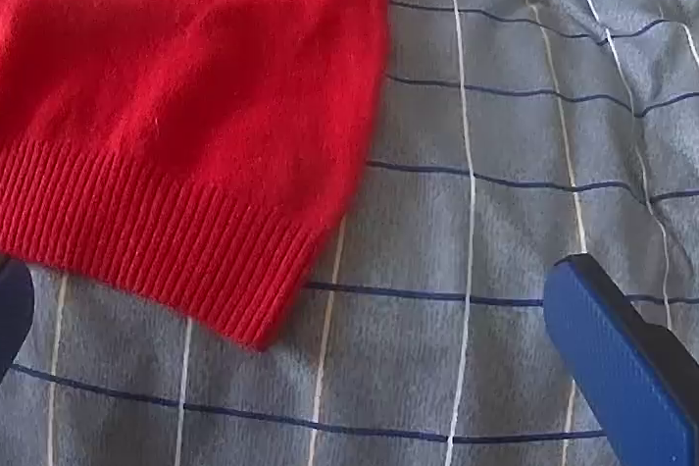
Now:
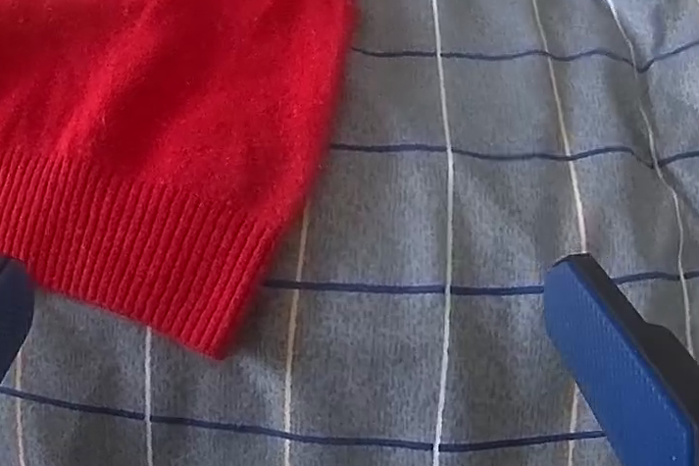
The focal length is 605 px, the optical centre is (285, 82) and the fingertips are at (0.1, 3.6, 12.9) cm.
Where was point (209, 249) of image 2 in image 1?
[255, 250]
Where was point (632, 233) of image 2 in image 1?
[627, 259]
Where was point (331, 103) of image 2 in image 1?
[369, 124]
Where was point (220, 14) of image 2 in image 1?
[265, 31]
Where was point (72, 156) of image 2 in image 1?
[123, 153]
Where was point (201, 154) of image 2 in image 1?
[249, 162]
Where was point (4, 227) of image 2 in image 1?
[51, 216]
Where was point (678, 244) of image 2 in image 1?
[664, 273]
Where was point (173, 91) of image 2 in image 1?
[221, 100]
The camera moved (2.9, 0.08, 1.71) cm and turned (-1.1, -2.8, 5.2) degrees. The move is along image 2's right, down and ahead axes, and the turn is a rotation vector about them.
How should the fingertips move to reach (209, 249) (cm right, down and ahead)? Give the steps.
Same point in image 1: (255, 250)
Lens distortion: small
Corrected for the turn = (255, 250) rotated by (1.1, 2.8, -5.2) degrees = (299, 238)
Disparity in x = 299 - 209 = 90 px
Pixels from centre = 299 - 285 = 14 px
Depth = (focal length * move right - pixels from centre * move ahead) / disparity = (605 * 2.9 - 14 * 1.71) / 90 = (1754.5 - 23.94) / 90 = 1730.56 / 90 = 19.2 cm
Right of the camera ≈ -2.5 cm
Down from the camera ≈ 5.5 cm
Offset = (right, down, depth) - fingertips = (-2.5, 5.5, 19.2) - (0.1, 3.6, 12.9) = (-2.6, 1.9, 6.3) cm
Between the fingers? no
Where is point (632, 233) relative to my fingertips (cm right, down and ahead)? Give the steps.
Same point in image 1: (627, 259)
Lens distortion: too large to triangulate
Estimated depth ≈ 18.2 cm
Right of the camera ≈ 12.2 cm
Down from the camera ≈ 5.3 cm
Offset = (right, down, depth) - fingertips = (12.2, 5.3, 18.2) - (0.1, 3.6, 12.9) = (12.1, 1.7, 5.3) cm
Between the fingers? no
